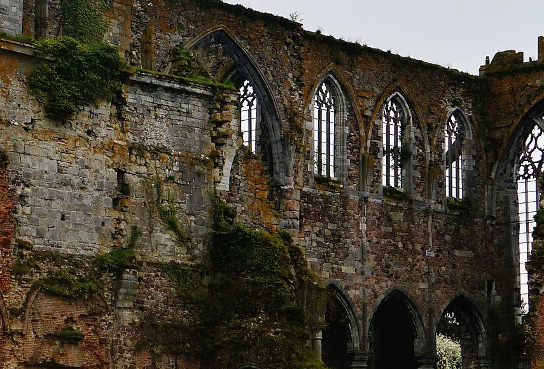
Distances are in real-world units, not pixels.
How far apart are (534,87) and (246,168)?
46.5ft

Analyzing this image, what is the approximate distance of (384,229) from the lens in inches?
1666

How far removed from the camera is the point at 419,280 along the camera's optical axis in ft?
141

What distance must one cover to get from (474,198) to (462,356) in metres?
4.53

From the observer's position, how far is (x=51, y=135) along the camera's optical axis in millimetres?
29975

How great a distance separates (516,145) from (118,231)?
59.5 feet

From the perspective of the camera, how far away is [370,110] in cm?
4289

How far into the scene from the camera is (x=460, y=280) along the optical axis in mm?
44077

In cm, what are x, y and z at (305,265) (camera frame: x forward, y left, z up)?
(3328, -71, -171)

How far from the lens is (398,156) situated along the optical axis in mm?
43732

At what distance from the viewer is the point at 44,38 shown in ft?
104

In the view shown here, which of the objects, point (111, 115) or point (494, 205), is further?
point (494, 205)

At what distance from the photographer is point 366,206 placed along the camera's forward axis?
138ft

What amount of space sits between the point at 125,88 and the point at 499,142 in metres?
17.1

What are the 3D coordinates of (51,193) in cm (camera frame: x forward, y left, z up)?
(2975, 418, -16)

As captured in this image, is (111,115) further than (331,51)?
No

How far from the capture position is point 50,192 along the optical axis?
29734 mm

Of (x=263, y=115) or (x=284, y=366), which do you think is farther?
(x=263, y=115)

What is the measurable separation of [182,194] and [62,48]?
400 cm

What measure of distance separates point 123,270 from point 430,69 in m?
16.9

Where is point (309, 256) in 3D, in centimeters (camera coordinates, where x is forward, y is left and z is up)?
(4008, -96, -184)
